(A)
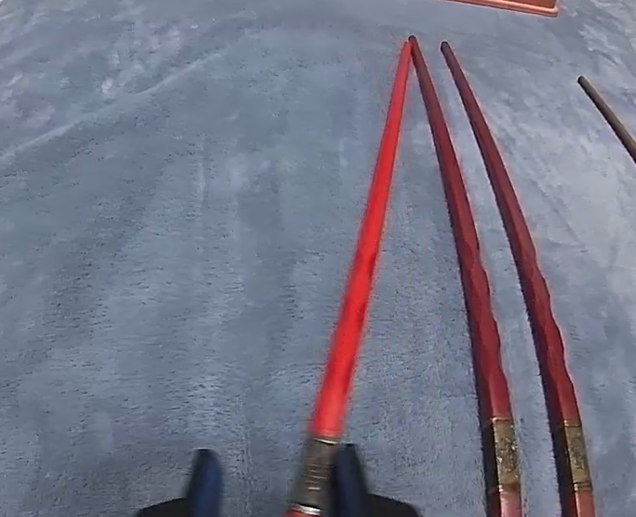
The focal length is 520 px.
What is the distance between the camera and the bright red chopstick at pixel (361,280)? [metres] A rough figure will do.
0.15 m.
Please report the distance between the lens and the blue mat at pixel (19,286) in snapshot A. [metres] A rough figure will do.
0.14 m.
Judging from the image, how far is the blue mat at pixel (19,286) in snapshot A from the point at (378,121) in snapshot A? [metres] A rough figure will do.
0.15 m.
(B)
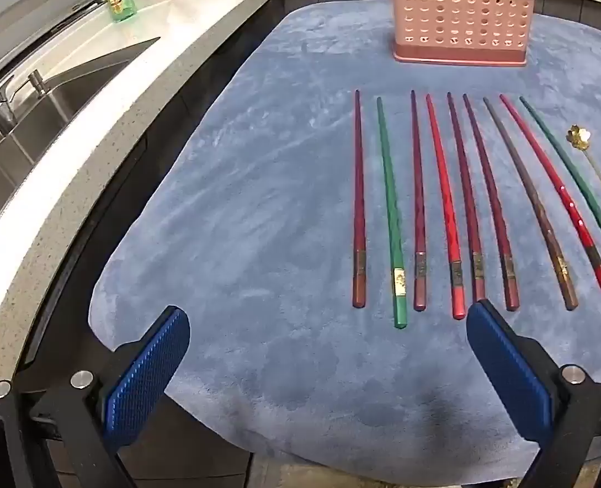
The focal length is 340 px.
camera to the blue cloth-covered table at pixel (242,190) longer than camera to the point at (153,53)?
No.
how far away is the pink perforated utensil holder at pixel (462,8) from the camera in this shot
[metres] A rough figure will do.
0.29 m.
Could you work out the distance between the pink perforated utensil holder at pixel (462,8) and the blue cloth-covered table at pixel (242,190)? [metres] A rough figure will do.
0.32 m.
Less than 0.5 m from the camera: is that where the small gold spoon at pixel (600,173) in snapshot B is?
Yes.
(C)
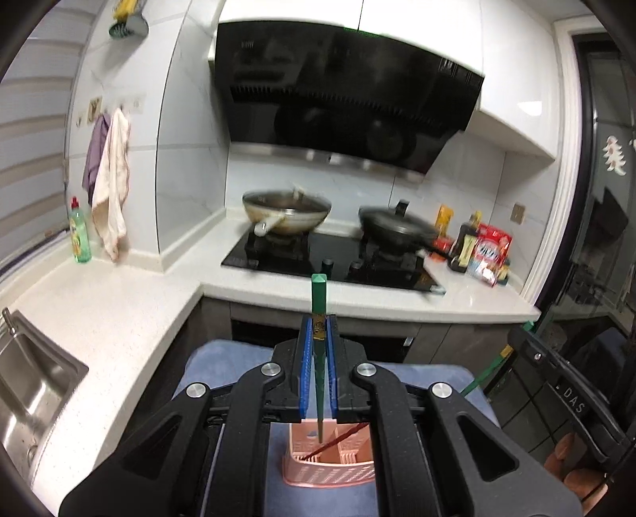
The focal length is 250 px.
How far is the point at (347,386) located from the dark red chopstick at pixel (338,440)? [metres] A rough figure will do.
0.25 m.
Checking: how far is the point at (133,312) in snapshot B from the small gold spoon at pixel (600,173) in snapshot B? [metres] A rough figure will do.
0.43 m.
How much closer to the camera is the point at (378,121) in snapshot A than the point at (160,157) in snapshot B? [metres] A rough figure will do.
0.19 m.
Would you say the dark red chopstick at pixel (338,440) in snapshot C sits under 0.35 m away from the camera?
Yes.
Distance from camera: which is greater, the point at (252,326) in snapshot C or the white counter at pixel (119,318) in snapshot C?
The point at (252,326) in snapshot C.
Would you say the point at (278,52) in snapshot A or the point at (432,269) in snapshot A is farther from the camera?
The point at (278,52) in snapshot A.
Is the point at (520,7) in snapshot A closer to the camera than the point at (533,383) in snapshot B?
No.
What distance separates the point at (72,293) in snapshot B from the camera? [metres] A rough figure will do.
0.27 m.
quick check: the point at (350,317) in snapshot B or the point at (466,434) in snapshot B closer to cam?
The point at (466,434) in snapshot B.
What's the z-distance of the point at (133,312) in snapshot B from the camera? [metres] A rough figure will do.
0.25 m.
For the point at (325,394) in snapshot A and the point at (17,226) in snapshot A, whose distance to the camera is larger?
The point at (17,226) in snapshot A.
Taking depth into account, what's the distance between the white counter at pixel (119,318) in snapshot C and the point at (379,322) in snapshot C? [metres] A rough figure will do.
0.70 m.
